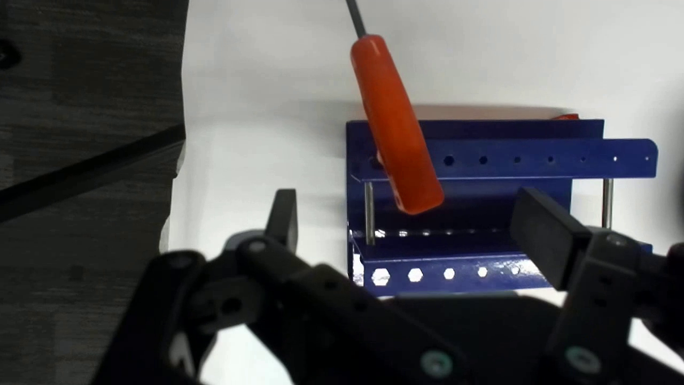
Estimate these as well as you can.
<question>Looking at the picture, what's the actual width of the orange handle at (x=393, y=122), in inches? Answer in JSON.</question>
<answer>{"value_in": 0.8}</answer>
<question>How long would the orange handle at (x=393, y=122) be if I held it up to a ruler, in inches? Answer in JSON.</question>
<answer>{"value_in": 3.5}</answer>
<question>What's the distance between the slim metal shaft at (x=369, y=206) and the orange handle at (x=393, y=122), in inches? Answer in JSON.</question>
<answer>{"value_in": 4.2}</answer>
<question>The blue rack at (x=442, y=250) or the orange handle at (x=393, y=122), which one's closer? Answer in JSON.</question>
<answer>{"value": "orange handle"}</answer>
